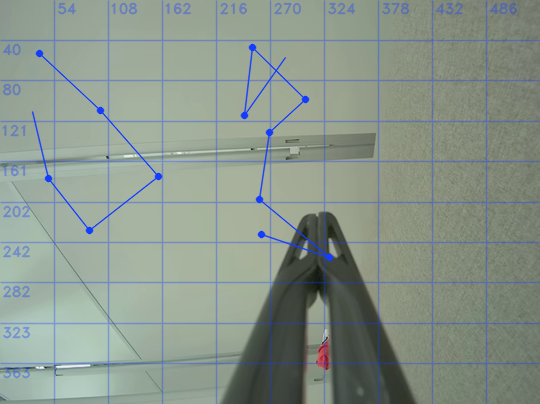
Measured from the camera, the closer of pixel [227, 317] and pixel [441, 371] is pixel [441, 371].
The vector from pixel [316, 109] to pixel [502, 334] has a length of 61.7 cm.
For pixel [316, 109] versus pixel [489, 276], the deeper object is pixel [316, 109].
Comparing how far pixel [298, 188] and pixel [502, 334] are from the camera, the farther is pixel [298, 188].
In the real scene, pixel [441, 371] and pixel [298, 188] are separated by 62.2 cm, point to point.
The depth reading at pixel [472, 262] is 17.9 cm.
